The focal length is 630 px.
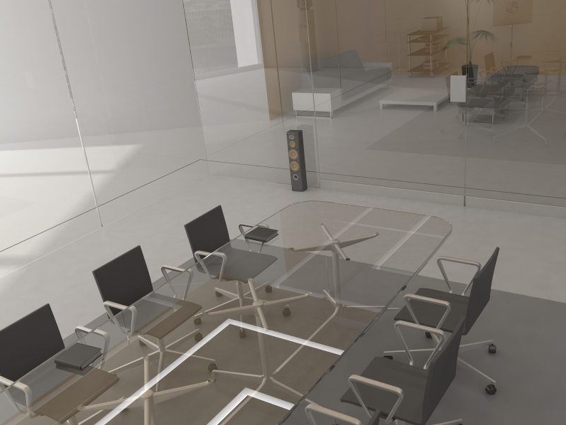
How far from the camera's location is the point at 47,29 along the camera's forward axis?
6088mm

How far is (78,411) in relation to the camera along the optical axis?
2.82 metres

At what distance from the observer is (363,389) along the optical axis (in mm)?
3230

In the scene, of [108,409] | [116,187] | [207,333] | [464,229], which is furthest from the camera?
[116,187]

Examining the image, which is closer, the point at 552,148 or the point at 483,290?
the point at 483,290

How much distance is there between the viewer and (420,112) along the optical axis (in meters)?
6.37

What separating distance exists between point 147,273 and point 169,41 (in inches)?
155

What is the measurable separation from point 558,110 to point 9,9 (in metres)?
5.01

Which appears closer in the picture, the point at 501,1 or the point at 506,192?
the point at 501,1

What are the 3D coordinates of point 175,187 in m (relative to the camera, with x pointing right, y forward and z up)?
(-1.34, 7.84, 0.30)

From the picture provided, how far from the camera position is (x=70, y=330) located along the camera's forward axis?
4.93 meters

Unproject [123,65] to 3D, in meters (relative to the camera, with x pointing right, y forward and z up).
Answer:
(-1.75, 6.91, 1.60)

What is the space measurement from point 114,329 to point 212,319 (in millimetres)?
547

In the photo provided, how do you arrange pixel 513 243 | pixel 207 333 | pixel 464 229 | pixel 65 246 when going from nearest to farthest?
pixel 207 333, pixel 513 243, pixel 464 229, pixel 65 246

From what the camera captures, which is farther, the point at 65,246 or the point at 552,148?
the point at 65,246

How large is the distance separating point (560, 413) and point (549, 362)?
1.60 ft

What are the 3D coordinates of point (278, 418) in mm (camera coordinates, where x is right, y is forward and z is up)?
(-18, 2644, -874)

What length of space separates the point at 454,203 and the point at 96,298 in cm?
365

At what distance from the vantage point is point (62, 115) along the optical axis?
633cm

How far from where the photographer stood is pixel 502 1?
5584 millimetres

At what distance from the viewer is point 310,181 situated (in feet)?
24.4

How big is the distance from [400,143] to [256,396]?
4.33 meters

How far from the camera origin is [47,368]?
10.4 ft
